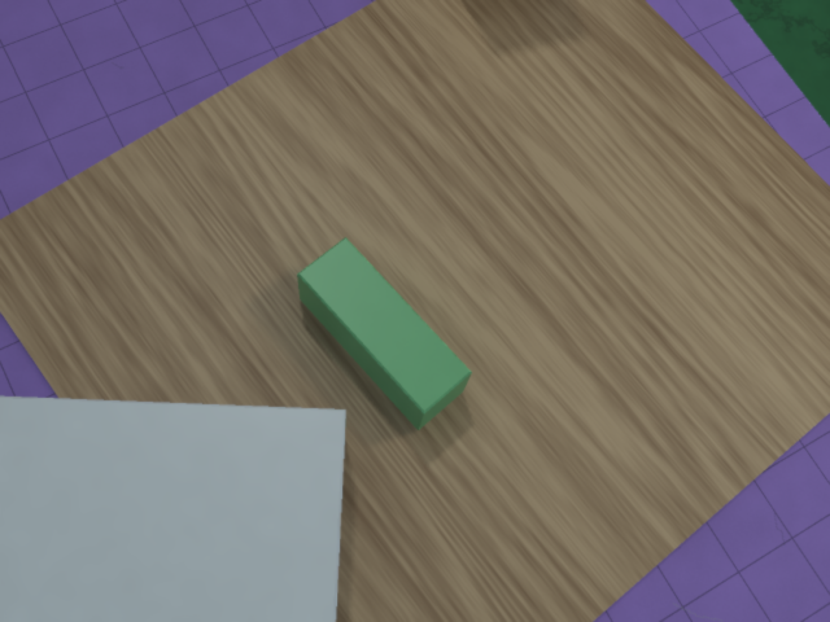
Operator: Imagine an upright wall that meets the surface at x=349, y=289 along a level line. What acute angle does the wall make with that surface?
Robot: about 90 degrees
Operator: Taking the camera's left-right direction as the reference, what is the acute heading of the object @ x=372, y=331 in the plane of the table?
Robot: about 48 degrees
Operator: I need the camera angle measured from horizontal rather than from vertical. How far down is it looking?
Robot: about 69 degrees
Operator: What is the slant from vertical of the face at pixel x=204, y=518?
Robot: about 90 degrees
